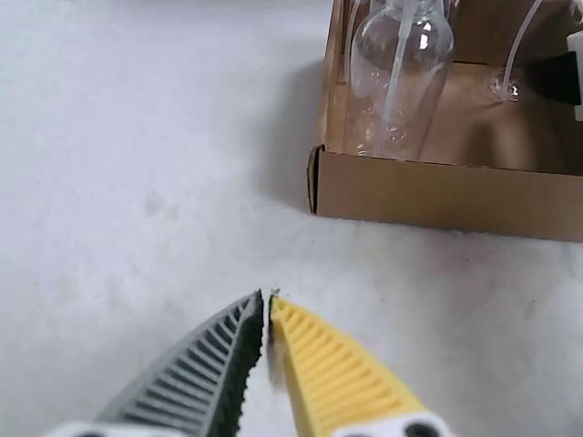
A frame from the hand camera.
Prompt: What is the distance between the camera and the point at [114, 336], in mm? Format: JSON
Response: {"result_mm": 187}

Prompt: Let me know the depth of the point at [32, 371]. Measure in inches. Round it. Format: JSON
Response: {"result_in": 7}

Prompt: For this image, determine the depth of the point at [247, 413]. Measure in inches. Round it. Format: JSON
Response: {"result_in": 7}

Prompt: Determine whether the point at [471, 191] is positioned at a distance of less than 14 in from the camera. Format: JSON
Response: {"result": true}

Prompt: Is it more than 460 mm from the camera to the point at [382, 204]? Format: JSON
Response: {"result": false}

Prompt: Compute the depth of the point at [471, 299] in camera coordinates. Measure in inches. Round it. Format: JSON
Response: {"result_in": 8}

